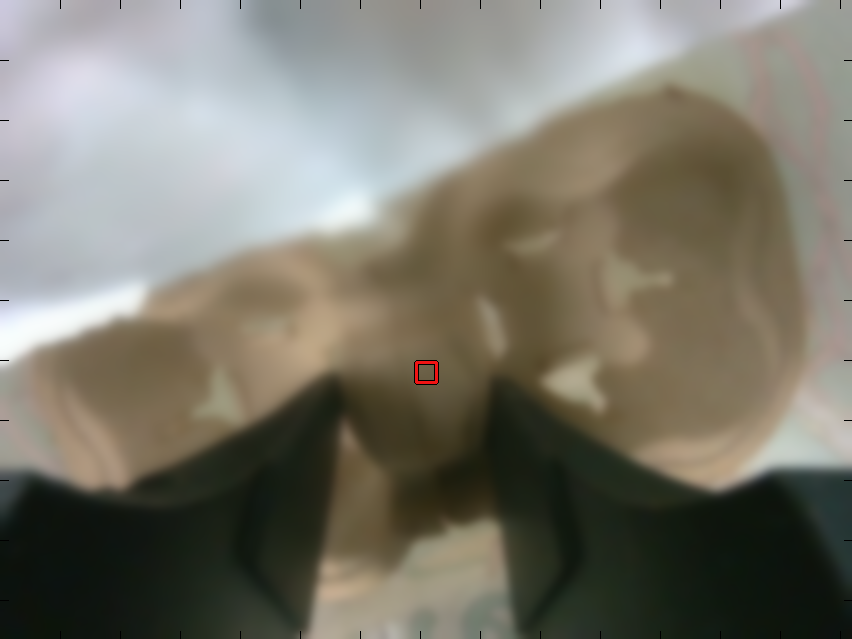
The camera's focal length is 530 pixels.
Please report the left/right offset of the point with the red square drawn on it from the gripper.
That's 0.004 meters to the right.

